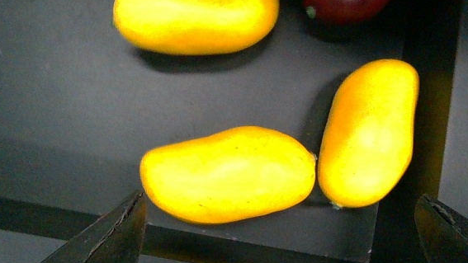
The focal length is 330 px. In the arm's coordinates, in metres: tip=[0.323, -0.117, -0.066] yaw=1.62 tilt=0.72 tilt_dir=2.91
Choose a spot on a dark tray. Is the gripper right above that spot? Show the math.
Dark tray: pixel (63, 110)
Spot straight below the gripper: (224, 193)
Gap right in the image ≈ -0.113 m
Gap up in the image ≈ 0.059 m
Image right, in the arm's axes = (cos(yaw), sin(yaw)) = (cos(1.62), sin(1.62)) = (-0.049, 0.999)
Image up, in the arm's axes = (-sin(yaw), cos(yaw)) = (-0.999, -0.049)
Move = gap right × image right + gap up × image up = -0.113 × (-0.049, 0.999) + 0.059 × (-0.999, -0.049) = (-0.053, -0.116) m
Target = tip + move = (0.323, -0.117) + (-0.053, -0.116) = (0.270, -0.233) m
Length of the move = √((-0.053)² + (-0.116)²) = 0.128 m
Lined up (within 0.02 m)? 0.128 ≥ 0.02, so no
